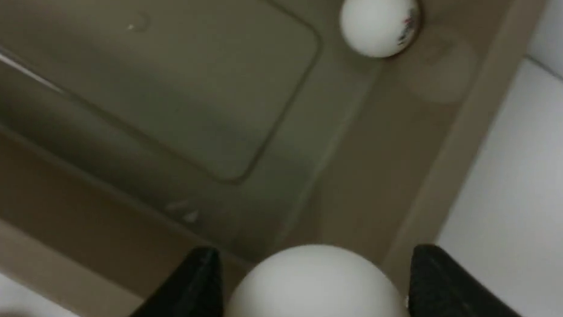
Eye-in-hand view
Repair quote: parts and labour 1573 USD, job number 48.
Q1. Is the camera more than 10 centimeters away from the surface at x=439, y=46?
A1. Yes.

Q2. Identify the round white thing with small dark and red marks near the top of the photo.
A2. It is a small white ball with printed marks.

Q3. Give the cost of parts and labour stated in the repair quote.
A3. The parts and labour cost 1573 USD.

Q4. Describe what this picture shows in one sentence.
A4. A dark gripper holds a rounded white object over a brownish-green open box or tray that has a white ball with small printed marks in it.

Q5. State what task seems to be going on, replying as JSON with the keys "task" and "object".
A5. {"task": "moving an object into or out of a box", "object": "rounded white object"}

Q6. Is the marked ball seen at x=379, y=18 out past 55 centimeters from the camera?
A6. No.

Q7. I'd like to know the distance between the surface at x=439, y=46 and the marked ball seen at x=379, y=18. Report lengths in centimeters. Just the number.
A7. 3.1

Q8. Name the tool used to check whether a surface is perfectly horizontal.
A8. A spirit level

